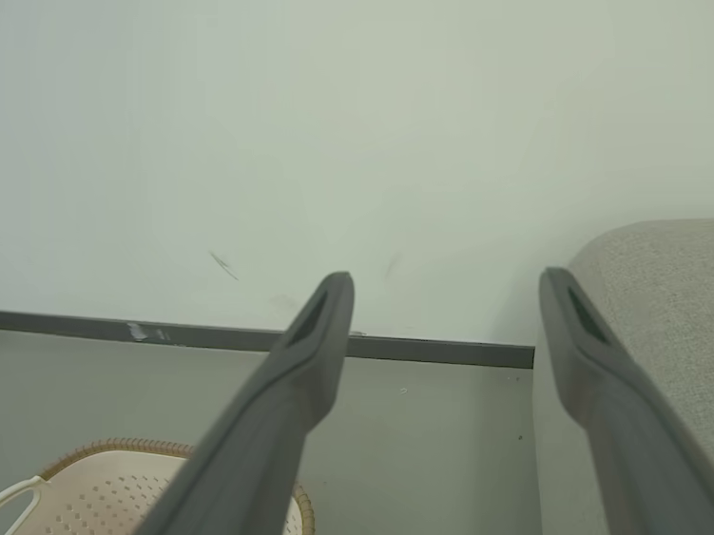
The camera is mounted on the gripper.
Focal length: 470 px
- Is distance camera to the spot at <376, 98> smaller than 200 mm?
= no
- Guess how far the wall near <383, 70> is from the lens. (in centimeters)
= 48.9
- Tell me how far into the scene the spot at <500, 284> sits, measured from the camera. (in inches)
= 24.1
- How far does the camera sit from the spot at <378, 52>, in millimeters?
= 480
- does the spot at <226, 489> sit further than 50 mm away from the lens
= yes
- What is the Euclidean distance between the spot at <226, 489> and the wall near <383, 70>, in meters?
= 0.487
